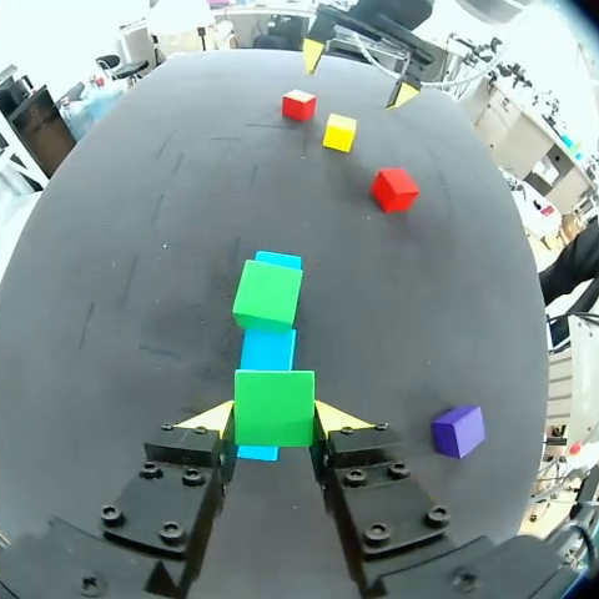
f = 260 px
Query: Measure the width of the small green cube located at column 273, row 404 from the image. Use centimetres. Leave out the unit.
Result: 3.2
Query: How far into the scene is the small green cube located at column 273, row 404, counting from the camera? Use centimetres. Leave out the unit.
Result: 9.6
